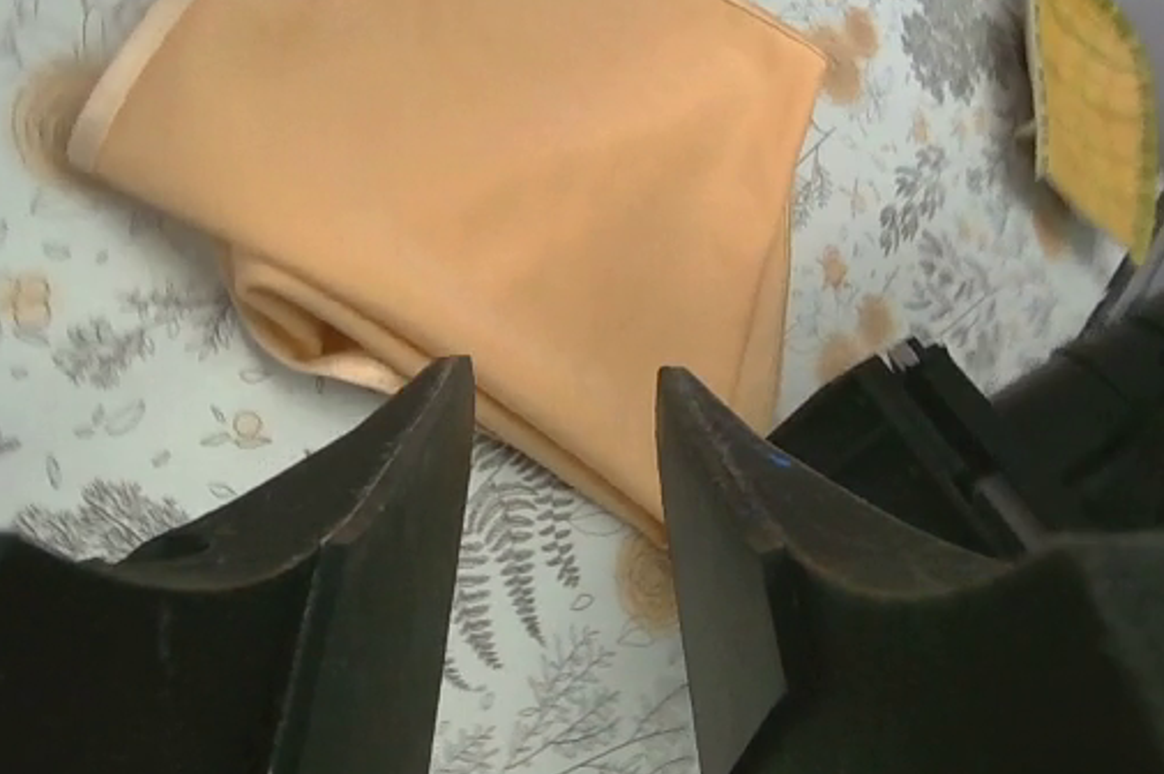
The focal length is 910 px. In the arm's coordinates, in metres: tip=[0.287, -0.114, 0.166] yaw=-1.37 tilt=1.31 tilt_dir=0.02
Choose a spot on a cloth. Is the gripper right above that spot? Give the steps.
Cloth: at (462, 120)
Going straight down, the gripper lands at: (291, 486)
Error right in the picture ≈ 0.043 m
Error up in the picture ≈ 0.133 m
Picture right, in the arm's axes = (cos(yaw), sin(yaw)) = (cos(-1.37), sin(-1.37)) = (0.199, -0.980)
Picture up, in the arm's axes = (-sin(yaw), cos(yaw)) = (0.980, 0.199)
Move = error right · picture right + error up · picture up = 0.043 · (0.199, -0.980) + 0.133 · (0.980, 0.199) = (0.139, -0.016) m
Target = tip + move = (0.287, -0.114) + (0.139, -0.016) = (0.426, -0.130) m
Distance to move = √(0.139² + (-0.016)²) = 0.140 m
Lined up (within 0.02 m)? 0.140 ≥ 0.02, so no
